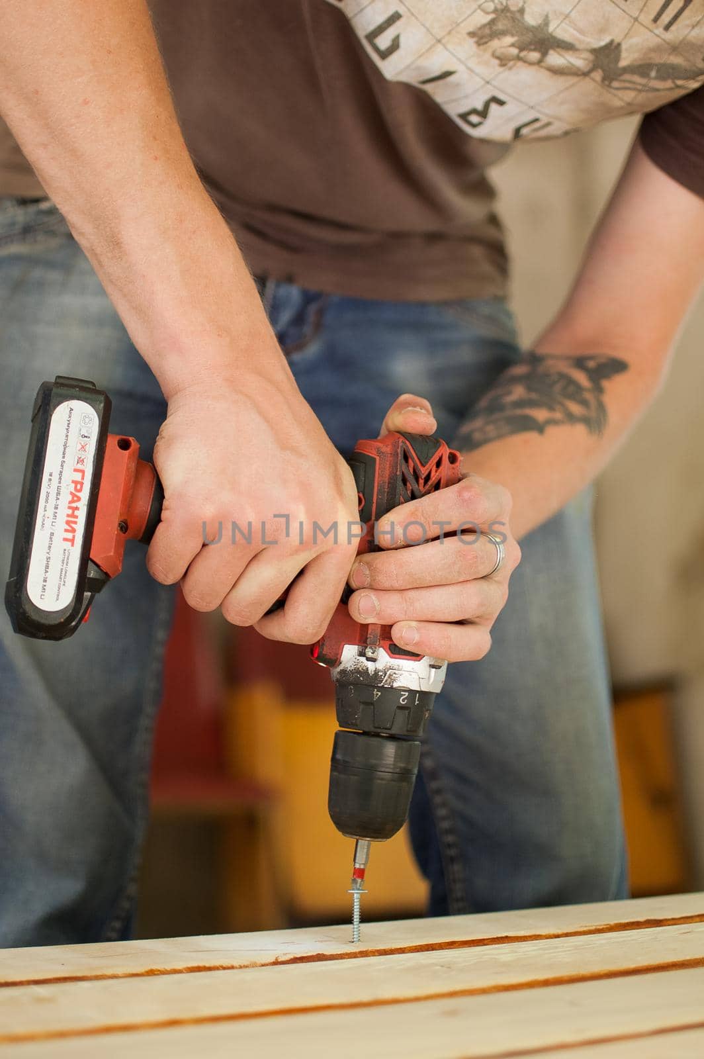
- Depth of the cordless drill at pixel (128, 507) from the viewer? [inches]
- 23.8 inches or so.
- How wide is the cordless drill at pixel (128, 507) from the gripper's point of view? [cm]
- The cordless drill at pixel (128, 507): about 17.6 centimetres.
